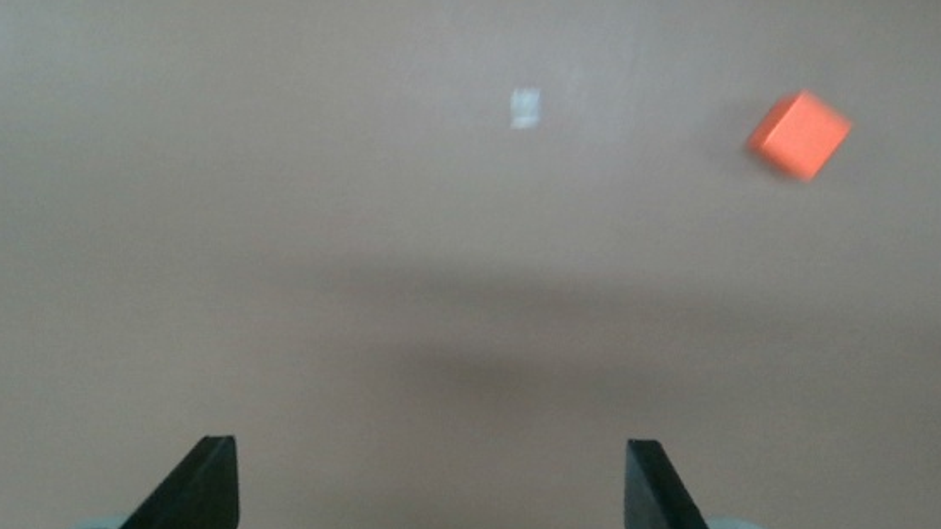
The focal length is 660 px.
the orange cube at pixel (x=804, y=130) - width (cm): 6
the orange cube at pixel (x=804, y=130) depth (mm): 527
